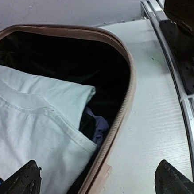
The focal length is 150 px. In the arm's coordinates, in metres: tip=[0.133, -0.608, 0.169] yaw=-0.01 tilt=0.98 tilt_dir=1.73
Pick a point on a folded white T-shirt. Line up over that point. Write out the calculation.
Folded white T-shirt: pixel (19, 130)
Spot straight below the gripper: (121, 170)
Gap right in the image ≈ -0.141 m
Gap up in the image ≈ 0.050 m
Image right, in the arm's axes = (cos(yaw), sin(yaw)) = (cos(-0.01), sin(-0.01)) = (1.000, -0.010)
Image up, in the arm's axes = (-sin(yaw), cos(yaw)) = (0.010, 1.000)
Move = gap right · image right + gap up · image up = -0.141 · (1.000, -0.010) + 0.050 · (0.010, 1.000) = (-0.140, 0.051) m
Goal = tip + move = (0.133, -0.608) + (-0.140, 0.051) = (-0.007, -0.557) m
Length of the move = √((-0.140)² + 0.051²) = 0.149 m
Lined up before moving (within 0.02 m)? 0.149 ≥ 0.02, so no
